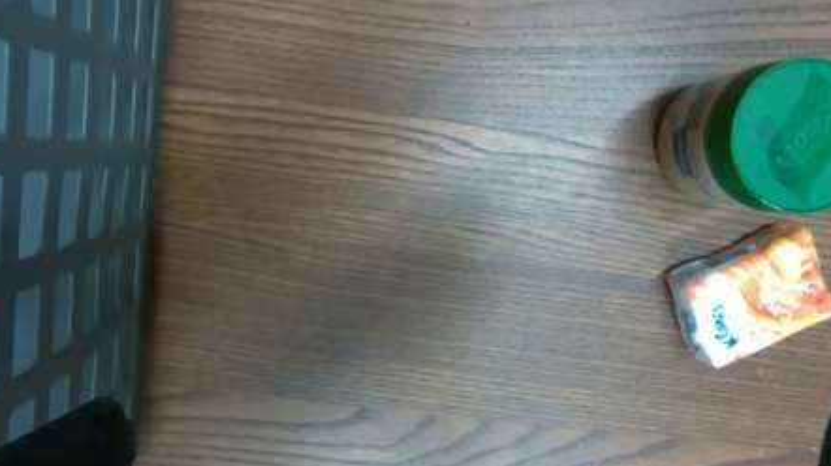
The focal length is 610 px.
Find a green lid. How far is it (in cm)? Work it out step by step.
Pixel: (796, 123)
Edge pixels: (792, 61), (792, 211)
Apparent span = 211 - 61 = 150 px
Actual span ≈ 5.9 cm
Distance from the camera = focal length * actual span / apparent span = 610 * 5.9 / 150 = 24.0 cm
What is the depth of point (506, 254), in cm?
33.6
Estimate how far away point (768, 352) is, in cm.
34.9
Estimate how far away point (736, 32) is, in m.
0.333
